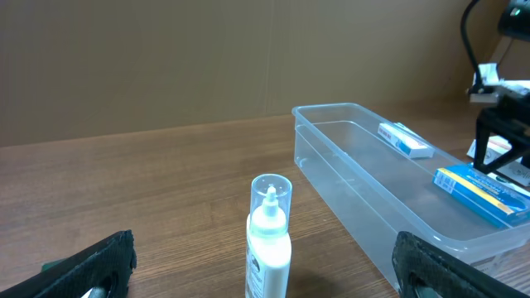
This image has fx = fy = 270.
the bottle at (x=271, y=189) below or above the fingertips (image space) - Above
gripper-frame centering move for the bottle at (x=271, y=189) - Right 0.004 m and down 0.036 m
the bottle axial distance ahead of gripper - 0.088 m
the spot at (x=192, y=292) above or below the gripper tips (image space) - Below
